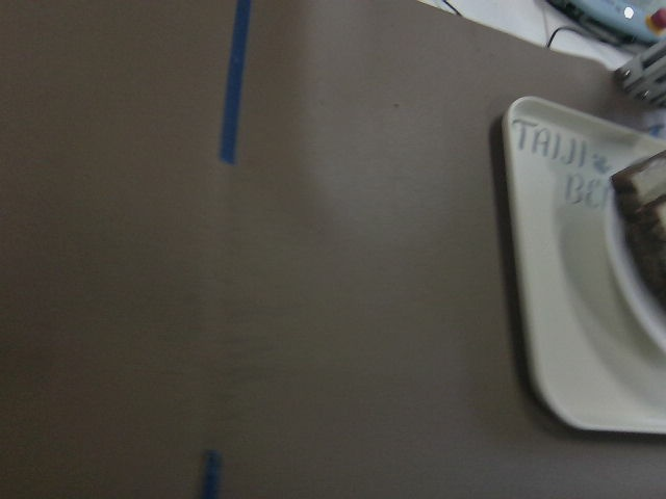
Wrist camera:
Which one is deeper in the image, point (142,228) or point (445,92)? In terms of distance to the camera, between point (445,92) and point (142,228) the larger belongs to point (445,92).
How far away from the viewer does point (453,428) sit? Point (453,428) appears at a camera distance of 0.29 m.
Work out whether point (234,111) or point (654,94) is the more distant one. Between point (654,94) and point (234,111), the one that lies farther from the camera is point (654,94).
Find the distance between point (531,276) and the camera. The camera sees point (531,276) at a depth of 0.34 m.
